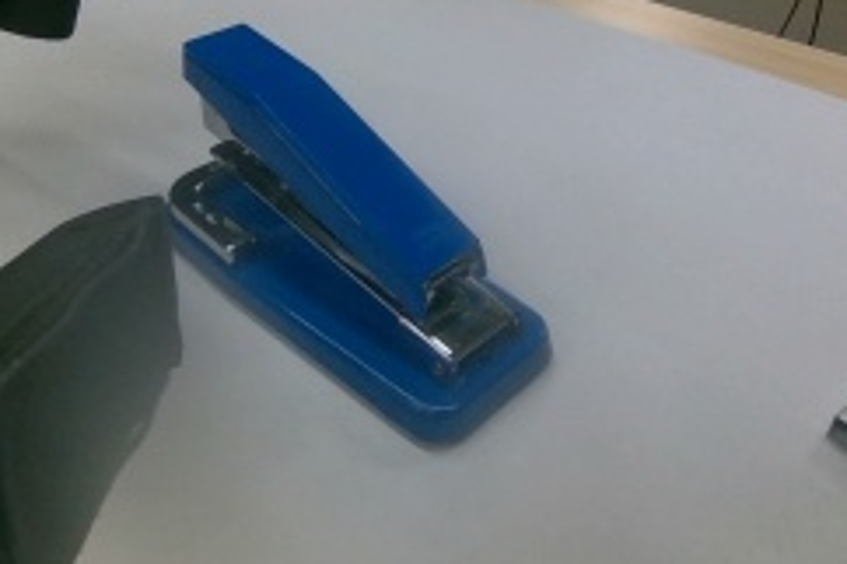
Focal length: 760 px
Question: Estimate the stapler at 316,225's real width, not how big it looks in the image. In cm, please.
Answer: 6.2 centimetres

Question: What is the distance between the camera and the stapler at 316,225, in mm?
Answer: 217 millimetres

